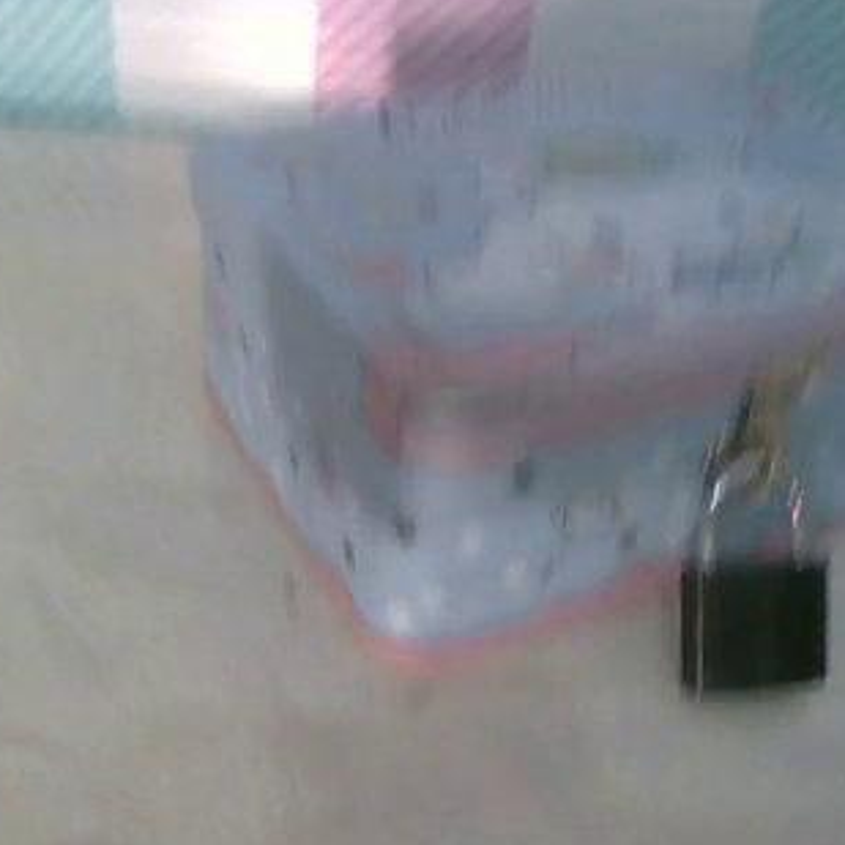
longest dimension the padlock near column 750, row 597
Answer in mm. Format: JSON
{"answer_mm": 57}
Does the padlock near column 750, row 597 measure less than 14mm from side to side? Format: JSON
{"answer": false}
Distance of the padlock near column 750, row 597 from the lens? Answer in mm. Format: JSON
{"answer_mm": 227}
